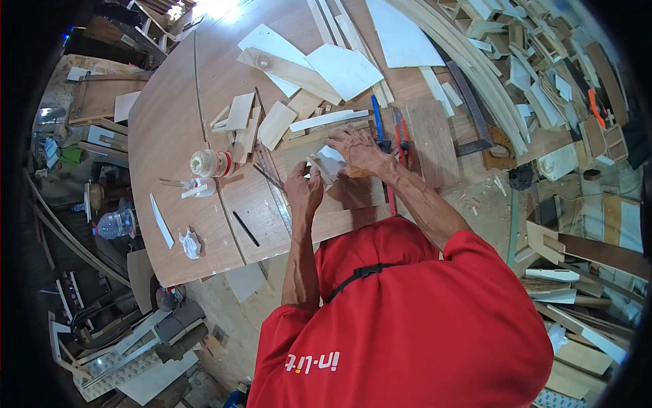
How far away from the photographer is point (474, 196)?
1148 mm

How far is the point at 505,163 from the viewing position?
1.338ft

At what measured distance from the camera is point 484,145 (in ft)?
1.325

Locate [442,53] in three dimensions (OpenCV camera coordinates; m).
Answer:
(0.284, -0.427, 0.389)

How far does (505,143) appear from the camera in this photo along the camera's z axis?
1.294 feet

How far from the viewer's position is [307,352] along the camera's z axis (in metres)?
0.207

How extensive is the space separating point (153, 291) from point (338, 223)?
260.7cm

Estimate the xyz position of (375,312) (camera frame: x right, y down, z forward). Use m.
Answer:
(0.048, 0.130, 0.242)

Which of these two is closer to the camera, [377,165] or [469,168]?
[377,165]

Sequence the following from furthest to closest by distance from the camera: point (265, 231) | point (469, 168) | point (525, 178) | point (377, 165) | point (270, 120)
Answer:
point (525, 178) → point (265, 231) → point (270, 120) → point (469, 168) → point (377, 165)

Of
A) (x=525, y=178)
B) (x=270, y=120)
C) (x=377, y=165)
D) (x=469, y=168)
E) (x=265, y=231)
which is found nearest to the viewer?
(x=377, y=165)

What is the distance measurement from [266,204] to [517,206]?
155.8cm

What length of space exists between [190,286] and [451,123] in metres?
2.554

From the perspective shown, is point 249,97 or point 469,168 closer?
point 469,168

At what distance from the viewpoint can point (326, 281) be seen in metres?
0.444

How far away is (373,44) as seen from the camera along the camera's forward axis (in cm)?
45.2

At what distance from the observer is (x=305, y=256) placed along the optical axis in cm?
38.8

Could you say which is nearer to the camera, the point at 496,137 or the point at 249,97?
the point at 496,137

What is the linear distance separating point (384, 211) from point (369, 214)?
0.124ft

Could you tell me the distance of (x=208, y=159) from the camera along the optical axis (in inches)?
18.79

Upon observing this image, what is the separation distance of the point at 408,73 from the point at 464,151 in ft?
0.825

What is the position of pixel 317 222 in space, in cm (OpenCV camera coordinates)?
(-5.3, 3.1, 56.6)

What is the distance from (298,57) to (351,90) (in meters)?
0.203
